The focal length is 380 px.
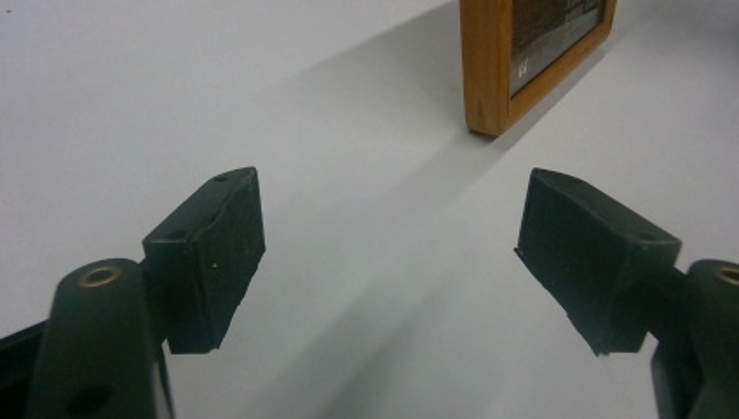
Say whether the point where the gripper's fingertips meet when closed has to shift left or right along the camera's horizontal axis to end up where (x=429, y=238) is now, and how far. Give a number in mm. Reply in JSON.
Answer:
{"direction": "right", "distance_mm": 21}

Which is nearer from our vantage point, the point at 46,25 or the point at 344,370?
the point at 344,370

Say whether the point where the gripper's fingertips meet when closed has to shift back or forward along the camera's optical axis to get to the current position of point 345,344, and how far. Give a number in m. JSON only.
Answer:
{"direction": "forward", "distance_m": 0.026}

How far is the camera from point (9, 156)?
16.1 cm

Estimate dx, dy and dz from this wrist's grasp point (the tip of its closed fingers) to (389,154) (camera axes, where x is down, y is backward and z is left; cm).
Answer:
(-2.3, -8.5, -0.5)

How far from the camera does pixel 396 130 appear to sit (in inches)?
8.04

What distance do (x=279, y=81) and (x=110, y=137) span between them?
0.293ft

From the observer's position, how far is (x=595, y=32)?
0.26m

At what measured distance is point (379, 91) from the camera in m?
0.22

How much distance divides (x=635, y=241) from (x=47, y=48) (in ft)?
0.92

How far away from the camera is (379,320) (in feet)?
0.46

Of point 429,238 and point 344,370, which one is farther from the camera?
point 429,238

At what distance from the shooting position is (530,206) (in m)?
0.10

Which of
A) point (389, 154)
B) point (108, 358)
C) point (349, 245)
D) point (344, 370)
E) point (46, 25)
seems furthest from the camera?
point (46, 25)

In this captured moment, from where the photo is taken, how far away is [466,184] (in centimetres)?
18.8

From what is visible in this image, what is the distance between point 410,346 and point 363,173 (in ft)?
0.27

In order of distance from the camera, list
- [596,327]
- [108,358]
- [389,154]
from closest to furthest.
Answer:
1. [108,358]
2. [596,327]
3. [389,154]

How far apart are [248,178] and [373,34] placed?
0.654ft

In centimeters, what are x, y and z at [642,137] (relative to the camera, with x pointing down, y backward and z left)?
(-4.5, -23.2, -16.8)

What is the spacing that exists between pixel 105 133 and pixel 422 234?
0.15 m

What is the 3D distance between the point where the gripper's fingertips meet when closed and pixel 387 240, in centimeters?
5.8

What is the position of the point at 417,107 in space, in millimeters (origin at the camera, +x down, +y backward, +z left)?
(-59, -218, -27)

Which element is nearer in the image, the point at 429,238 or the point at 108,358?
the point at 108,358

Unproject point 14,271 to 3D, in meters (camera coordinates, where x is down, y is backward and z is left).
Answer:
(0.022, -0.133, 0.126)

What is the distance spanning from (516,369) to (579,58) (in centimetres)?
21.3

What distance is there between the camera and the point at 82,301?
63 mm

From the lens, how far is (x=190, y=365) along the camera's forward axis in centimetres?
12.3
